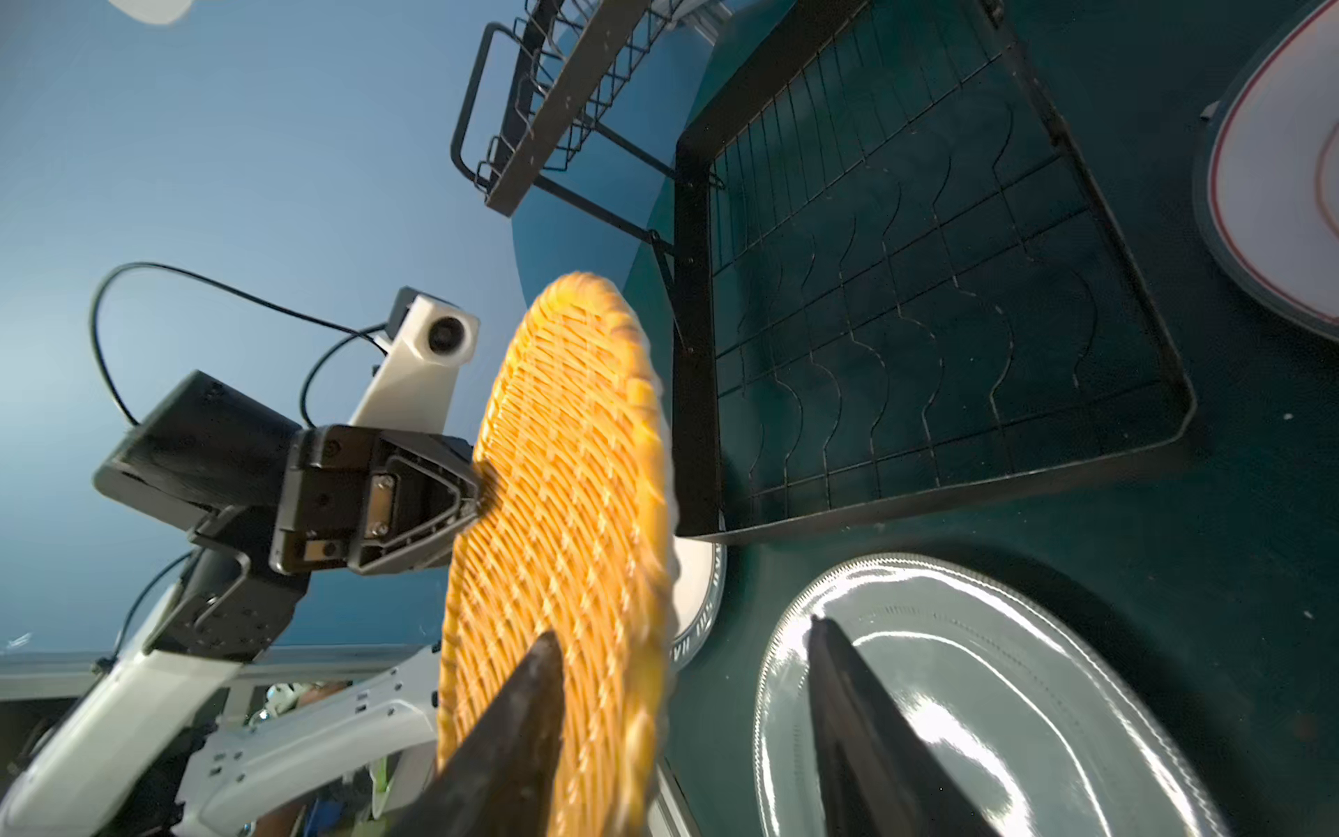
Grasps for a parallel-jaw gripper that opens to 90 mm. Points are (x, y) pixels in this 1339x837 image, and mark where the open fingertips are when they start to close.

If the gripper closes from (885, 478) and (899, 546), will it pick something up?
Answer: Yes

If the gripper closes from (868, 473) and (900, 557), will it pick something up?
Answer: Yes

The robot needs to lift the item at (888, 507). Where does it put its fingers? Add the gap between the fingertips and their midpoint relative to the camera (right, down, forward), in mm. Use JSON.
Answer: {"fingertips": [[925, 476], [943, 530]], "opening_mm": 26, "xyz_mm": [135, 59, 244]}

